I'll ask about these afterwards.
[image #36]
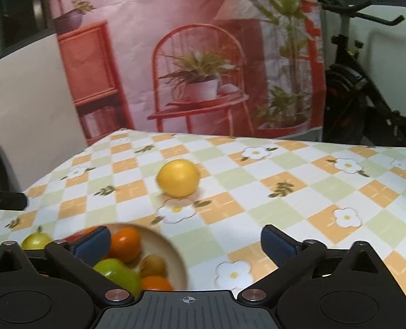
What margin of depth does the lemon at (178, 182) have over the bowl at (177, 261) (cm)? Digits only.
10.6
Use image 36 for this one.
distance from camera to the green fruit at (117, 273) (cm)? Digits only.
15.4
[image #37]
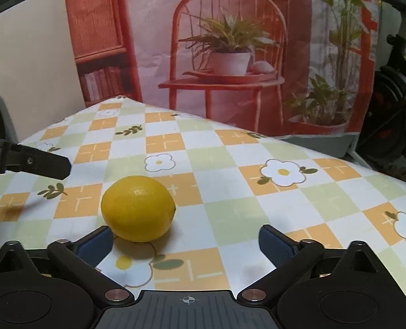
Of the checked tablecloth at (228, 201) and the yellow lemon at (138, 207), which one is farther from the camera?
checked tablecloth
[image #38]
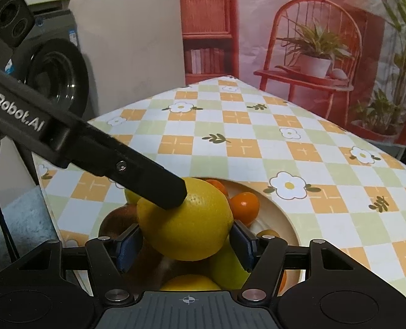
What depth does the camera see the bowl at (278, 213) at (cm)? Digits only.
24.2
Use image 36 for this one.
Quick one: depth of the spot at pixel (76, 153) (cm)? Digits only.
114.2
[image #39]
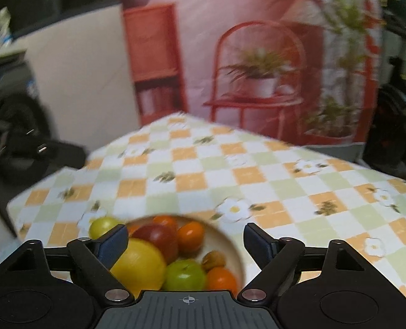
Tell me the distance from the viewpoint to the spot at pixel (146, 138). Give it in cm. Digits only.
60.6
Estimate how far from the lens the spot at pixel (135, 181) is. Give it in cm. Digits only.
43.6
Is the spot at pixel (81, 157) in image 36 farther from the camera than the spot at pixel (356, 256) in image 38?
yes
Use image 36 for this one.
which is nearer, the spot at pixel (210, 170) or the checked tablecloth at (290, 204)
checked tablecloth at (290, 204)
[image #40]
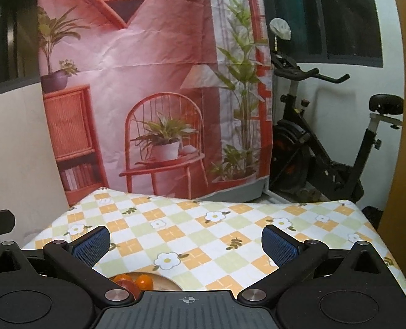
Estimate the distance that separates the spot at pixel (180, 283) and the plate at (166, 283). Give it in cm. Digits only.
3.5
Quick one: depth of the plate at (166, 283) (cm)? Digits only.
37.8
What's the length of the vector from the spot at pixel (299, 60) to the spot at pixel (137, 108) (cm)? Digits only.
135.0
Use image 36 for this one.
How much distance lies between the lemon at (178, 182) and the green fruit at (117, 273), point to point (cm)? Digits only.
17.8
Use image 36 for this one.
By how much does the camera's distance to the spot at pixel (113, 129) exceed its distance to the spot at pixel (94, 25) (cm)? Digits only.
19.5
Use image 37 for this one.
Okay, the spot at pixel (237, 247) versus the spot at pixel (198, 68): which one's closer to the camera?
spot at pixel (237, 247)
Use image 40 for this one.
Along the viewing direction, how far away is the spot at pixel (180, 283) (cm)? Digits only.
40.2
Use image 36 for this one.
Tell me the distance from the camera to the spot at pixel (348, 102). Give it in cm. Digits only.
106.5
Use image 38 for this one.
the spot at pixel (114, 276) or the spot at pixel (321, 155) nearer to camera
spot at pixel (114, 276)
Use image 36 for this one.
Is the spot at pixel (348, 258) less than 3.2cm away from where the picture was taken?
no
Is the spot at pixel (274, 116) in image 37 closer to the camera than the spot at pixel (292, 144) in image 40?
yes
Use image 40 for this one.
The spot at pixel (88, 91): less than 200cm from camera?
yes
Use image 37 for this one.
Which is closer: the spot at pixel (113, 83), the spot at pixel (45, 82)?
spot at pixel (113, 83)
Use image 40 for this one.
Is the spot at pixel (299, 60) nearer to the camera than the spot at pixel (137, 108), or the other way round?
spot at pixel (137, 108)
